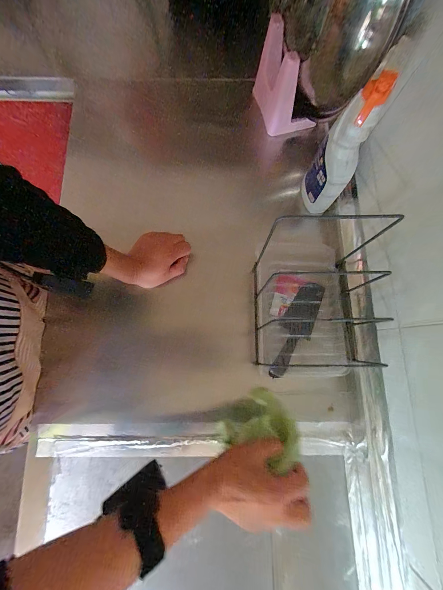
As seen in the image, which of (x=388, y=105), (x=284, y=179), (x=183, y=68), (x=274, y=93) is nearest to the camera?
(x=388, y=105)

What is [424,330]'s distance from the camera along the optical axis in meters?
0.333

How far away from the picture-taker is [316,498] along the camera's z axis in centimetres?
38.4

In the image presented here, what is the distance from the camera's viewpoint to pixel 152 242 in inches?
16.72

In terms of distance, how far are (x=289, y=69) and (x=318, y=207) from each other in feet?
0.746

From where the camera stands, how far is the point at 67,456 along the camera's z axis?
15.13 inches

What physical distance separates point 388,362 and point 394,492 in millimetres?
176

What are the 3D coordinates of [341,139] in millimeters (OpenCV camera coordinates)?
(168, -219, 345)

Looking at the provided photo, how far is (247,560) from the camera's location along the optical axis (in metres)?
0.366

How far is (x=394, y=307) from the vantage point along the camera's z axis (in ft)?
1.158

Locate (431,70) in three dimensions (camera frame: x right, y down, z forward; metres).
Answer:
(0.258, -0.275, 0.300)

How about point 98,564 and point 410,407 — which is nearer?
point 98,564

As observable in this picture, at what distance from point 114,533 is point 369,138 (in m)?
0.597

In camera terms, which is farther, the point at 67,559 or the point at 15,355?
the point at 15,355

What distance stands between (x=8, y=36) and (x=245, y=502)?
1.313 m

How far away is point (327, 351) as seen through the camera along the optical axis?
40.6cm

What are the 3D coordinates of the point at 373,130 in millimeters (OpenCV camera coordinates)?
(232, -252, 374)

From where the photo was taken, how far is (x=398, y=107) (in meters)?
0.344

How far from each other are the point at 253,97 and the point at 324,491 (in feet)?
2.412

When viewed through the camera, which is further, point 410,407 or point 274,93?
point 274,93

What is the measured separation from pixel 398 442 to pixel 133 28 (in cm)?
123.4

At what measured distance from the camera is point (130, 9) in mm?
733

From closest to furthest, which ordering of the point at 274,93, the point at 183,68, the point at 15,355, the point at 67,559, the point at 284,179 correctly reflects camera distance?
the point at 67,559 < the point at 15,355 < the point at 274,93 < the point at 284,179 < the point at 183,68
